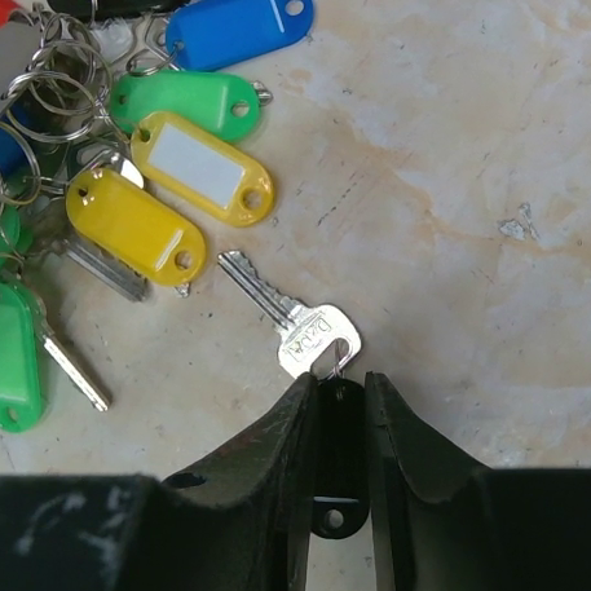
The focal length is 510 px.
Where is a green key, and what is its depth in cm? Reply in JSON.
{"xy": [220, 102], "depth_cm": 15.9}
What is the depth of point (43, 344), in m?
0.159
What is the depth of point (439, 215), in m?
0.157
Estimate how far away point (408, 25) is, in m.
0.160
